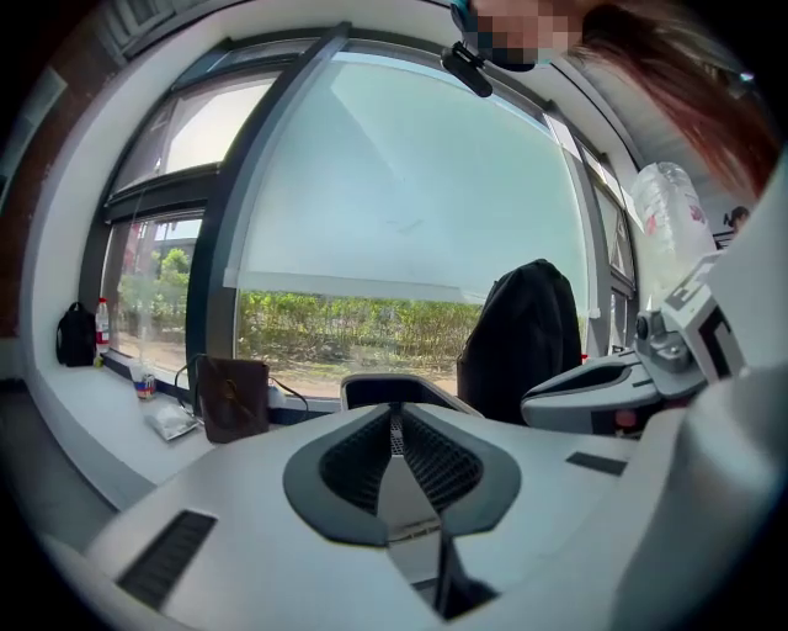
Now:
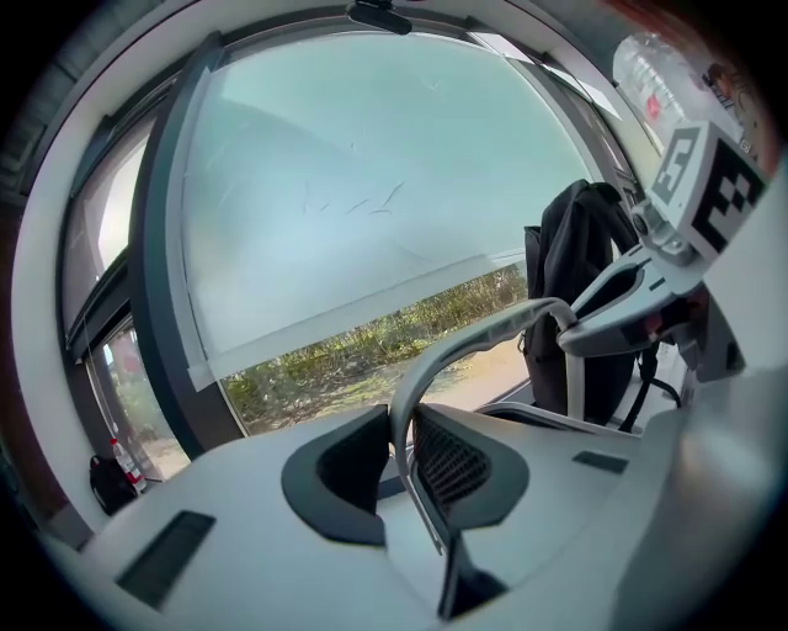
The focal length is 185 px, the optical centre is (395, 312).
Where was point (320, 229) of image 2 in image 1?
[358, 225]
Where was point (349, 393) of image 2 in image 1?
[312, 368]
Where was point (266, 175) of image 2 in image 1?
[339, 171]
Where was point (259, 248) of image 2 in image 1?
[313, 217]
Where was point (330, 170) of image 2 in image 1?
[382, 190]
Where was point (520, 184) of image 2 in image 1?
[512, 252]
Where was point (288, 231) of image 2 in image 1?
[338, 216]
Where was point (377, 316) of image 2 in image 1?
[370, 296]
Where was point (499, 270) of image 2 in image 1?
[466, 304]
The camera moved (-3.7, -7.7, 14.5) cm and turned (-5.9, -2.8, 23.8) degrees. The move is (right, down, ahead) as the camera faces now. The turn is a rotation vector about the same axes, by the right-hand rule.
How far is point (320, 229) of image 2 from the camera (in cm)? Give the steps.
In image 1: (358, 225)
Lens distortion: small
Without the rotation = (358, 225) rotated by (5.9, 2.8, -23.8) degrees = (328, 224)
Shift in x = 328 − 320 = 8 px, too small to triangulate
Depth ≈ 33.3 cm
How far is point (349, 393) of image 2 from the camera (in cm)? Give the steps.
In image 1: (312, 368)
Lens distortion: small
Without the rotation = (312, 368) rotated by (5.9, 2.8, -23.8) degrees = (349, 373)
Shift in y = 373 − 393 = -20 px
Pixels from centre = 373 − 312 = 61 px
Depth = (focal length × move down − pixels from centre × move ahead) ÷ shift = (185 × (-7.7) − 61 × 14.5) ÷ (-20) = (-1424.5 − 884.5) ÷ (-20) = -2309 ÷ (-20) = 115.5 cm
